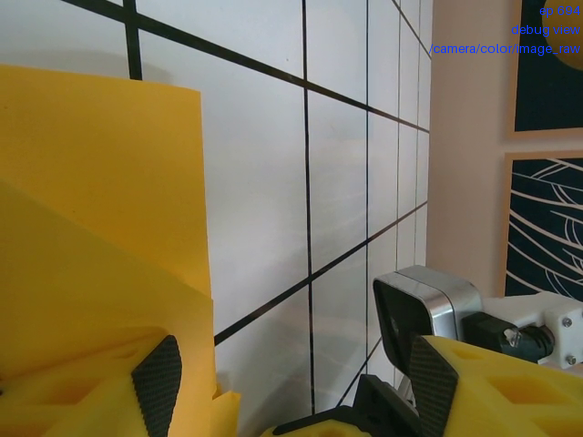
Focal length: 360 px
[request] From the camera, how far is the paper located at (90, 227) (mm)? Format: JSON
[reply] {"value_mm": 79}
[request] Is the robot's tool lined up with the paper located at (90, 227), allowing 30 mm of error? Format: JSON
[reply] {"value": false}
